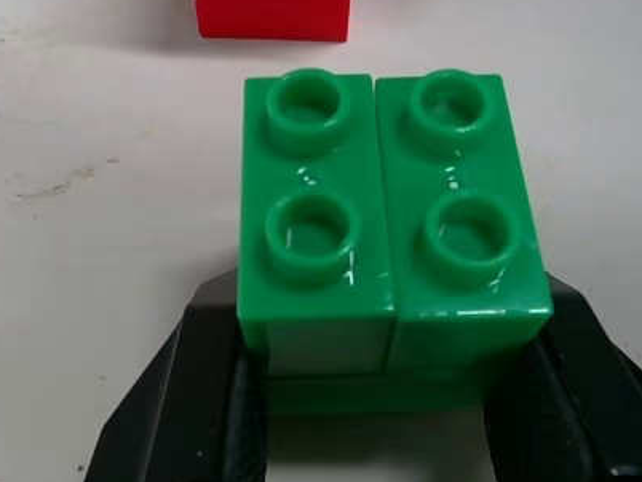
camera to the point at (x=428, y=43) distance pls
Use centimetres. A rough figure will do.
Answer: 14cm
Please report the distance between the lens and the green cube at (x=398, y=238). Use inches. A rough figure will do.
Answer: 3in
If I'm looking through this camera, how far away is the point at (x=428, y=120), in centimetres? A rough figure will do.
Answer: 8cm
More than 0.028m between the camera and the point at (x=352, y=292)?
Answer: Yes
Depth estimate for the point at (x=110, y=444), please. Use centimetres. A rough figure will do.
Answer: 6cm
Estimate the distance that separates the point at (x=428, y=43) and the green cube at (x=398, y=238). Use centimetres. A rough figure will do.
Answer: 8cm
